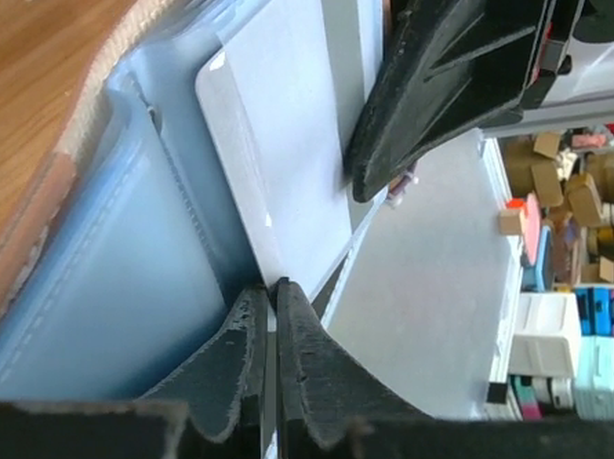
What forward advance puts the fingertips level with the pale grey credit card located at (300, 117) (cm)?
1 cm
